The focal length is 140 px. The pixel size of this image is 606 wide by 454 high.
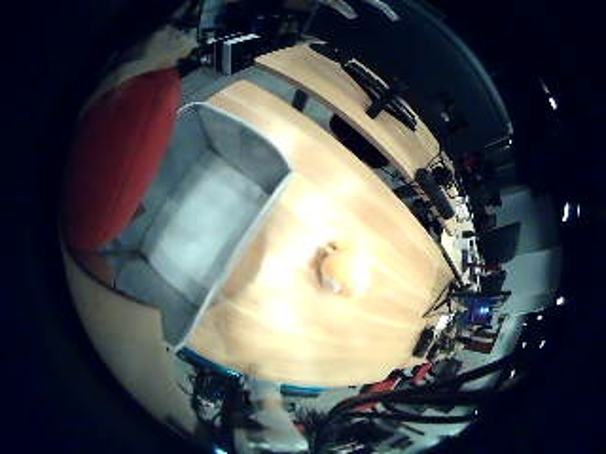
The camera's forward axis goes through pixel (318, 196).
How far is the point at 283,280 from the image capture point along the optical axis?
312 mm

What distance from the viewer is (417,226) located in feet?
1.758

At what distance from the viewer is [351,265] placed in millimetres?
285

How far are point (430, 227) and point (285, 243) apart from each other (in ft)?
6.325

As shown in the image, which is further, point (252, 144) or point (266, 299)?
point (266, 299)

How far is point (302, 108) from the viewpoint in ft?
2.817

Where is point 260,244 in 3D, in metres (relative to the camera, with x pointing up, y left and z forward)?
(-0.083, 0.126, 0.310)

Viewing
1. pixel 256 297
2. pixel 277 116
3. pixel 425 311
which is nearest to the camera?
pixel 256 297

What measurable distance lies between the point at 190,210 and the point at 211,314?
0.249 m

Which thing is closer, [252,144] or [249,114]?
[252,144]

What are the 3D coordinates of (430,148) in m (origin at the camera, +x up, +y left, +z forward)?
(0.348, -0.664, 0.633)

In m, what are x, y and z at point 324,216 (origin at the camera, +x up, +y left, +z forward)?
(-0.021, -0.025, 0.383)

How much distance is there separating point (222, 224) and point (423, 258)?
2.468ft

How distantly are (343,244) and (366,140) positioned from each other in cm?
79.5

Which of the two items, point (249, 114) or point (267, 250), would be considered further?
point (249, 114)

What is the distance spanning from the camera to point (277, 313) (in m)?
0.290

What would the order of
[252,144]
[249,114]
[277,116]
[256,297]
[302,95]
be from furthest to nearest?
1. [302,95]
2. [277,116]
3. [249,114]
4. [256,297]
5. [252,144]

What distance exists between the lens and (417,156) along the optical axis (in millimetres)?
533

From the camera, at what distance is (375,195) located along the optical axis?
1.536 ft

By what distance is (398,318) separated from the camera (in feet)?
1.377

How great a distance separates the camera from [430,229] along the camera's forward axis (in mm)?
1486

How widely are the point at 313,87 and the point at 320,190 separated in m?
0.350

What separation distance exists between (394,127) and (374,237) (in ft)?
1.552
